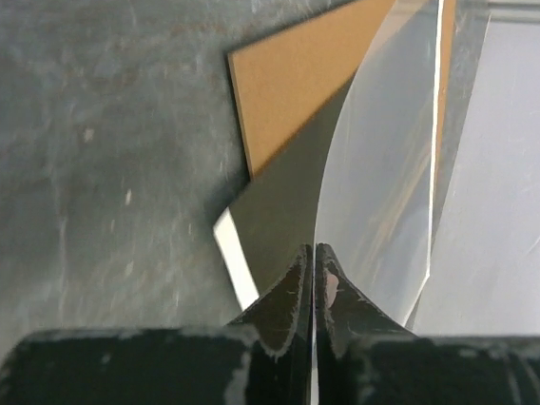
How much distance separates the camera from pixel (361, 48), in meters? Reply in plain English.
Answer:
It's 0.240 m away.
How much distance separates the camera from pixel (54, 232), in meters? Reply in plain English.
Answer:
It's 0.129 m away.
How much distance separates the camera from pixel (70, 159), in meters? Reply in plain English.
Answer:
It's 0.127 m away.
